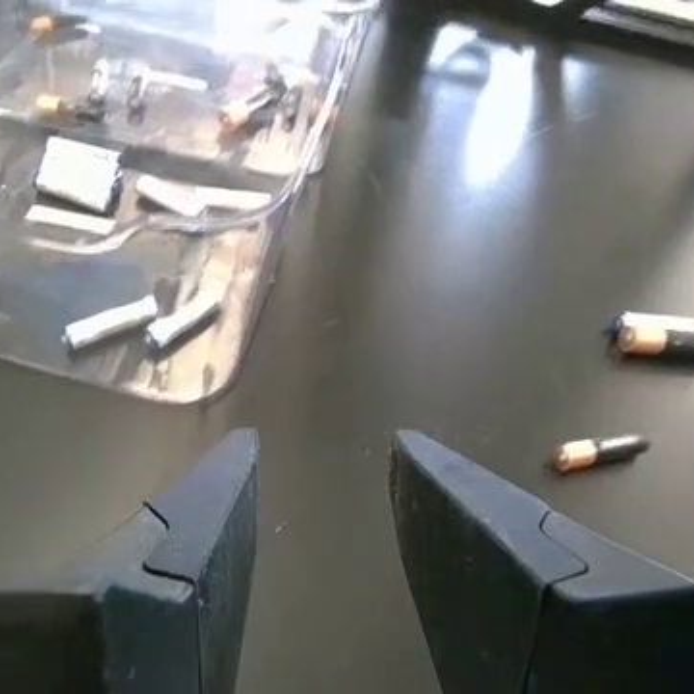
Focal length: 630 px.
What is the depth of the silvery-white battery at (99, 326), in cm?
28.3
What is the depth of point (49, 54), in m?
0.440
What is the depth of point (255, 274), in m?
0.314
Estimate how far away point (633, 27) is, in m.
0.585
